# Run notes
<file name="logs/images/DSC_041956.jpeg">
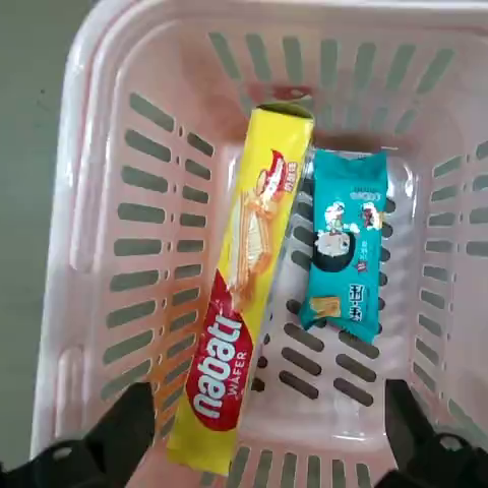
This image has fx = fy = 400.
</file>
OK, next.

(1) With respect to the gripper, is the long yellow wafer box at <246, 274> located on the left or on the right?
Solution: left
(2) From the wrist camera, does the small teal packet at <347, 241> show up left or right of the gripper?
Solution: right
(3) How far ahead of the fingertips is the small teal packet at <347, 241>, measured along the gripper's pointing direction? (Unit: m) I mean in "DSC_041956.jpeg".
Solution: 0.109 m
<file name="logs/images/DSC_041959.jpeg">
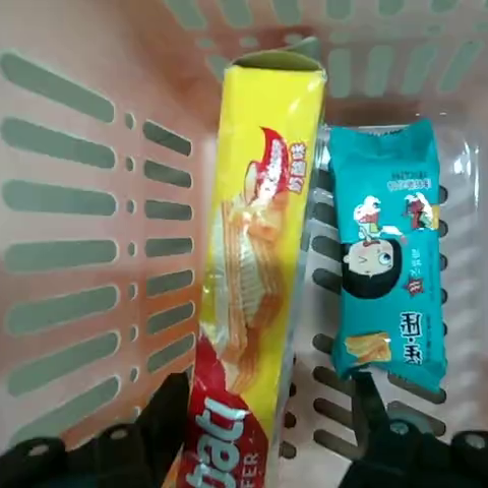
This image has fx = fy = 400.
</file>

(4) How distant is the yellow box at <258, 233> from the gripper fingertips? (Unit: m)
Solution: 0.066 m
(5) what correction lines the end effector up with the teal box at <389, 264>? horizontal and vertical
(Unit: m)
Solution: right by 0.052 m and up by 0.043 m
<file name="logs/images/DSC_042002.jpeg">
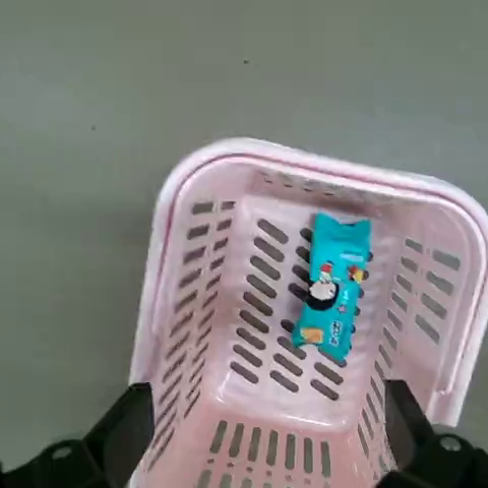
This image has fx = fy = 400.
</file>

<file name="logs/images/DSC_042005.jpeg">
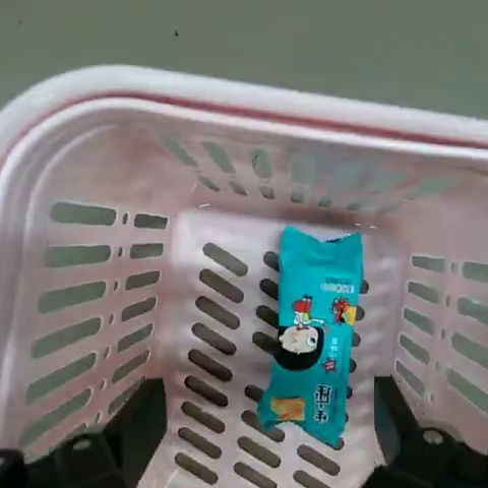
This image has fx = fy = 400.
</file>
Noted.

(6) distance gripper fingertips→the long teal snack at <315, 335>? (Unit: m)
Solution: 0.079 m
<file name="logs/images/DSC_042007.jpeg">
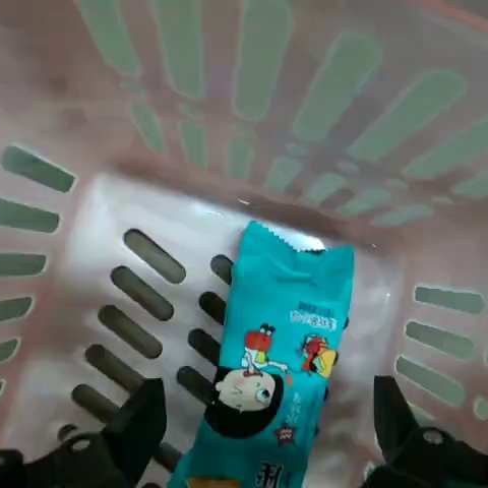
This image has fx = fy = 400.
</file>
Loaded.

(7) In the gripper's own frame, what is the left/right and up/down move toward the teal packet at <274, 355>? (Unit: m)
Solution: right by 0.001 m and up by 0.012 m
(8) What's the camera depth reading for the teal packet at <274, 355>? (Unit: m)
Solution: 0.152 m
